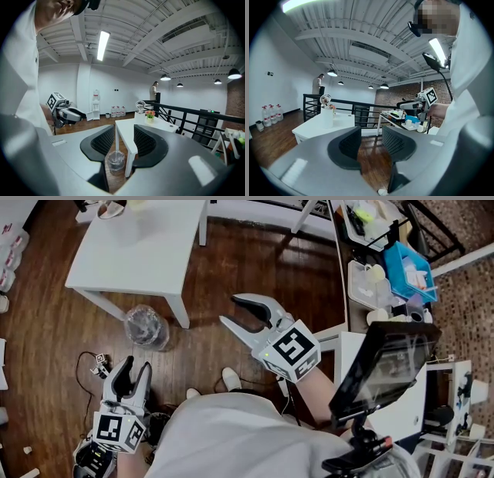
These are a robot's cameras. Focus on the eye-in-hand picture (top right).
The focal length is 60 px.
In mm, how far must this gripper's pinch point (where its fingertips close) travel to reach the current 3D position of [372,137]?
1847

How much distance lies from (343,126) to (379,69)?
3494 mm

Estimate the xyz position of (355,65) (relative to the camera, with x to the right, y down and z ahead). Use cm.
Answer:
(-85.6, -176.8, 282.7)

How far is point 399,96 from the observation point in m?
3.638

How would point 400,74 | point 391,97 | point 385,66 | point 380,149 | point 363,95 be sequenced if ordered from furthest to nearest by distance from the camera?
point 363,95, point 391,97, point 400,74, point 385,66, point 380,149

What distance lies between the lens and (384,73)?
339.7 cm

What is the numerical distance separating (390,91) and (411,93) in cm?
188.4

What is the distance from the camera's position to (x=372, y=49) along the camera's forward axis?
65.04 inches

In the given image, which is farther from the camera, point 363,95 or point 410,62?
point 363,95

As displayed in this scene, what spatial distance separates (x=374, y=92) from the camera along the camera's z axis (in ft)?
19.161

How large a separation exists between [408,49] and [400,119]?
224.4 centimetres

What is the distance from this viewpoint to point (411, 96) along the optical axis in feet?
9.230

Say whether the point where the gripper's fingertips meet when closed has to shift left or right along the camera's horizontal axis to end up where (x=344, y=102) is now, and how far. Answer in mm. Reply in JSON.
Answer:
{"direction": "left", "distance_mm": 663}

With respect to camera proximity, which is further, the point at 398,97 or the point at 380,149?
the point at 398,97

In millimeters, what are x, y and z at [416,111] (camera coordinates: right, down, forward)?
(229, 67, 245)

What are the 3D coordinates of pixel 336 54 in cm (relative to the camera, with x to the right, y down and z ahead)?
(-166.8, -212.0, 218.4)

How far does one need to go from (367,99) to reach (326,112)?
16.851 ft

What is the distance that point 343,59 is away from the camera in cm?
262.2

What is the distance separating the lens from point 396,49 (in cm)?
148.2

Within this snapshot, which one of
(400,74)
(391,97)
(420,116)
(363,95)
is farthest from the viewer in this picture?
(363,95)

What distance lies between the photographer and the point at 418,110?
0.234m

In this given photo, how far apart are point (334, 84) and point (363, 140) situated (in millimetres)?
5256

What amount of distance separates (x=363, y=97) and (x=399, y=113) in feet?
14.754

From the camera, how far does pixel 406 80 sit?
3135 mm

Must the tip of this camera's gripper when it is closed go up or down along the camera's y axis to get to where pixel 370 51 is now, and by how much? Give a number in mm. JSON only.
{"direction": "up", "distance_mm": 1591}

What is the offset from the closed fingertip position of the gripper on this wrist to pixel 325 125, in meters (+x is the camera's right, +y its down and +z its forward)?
(-0.468, 0.222, 0.357)

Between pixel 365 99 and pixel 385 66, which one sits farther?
pixel 365 99
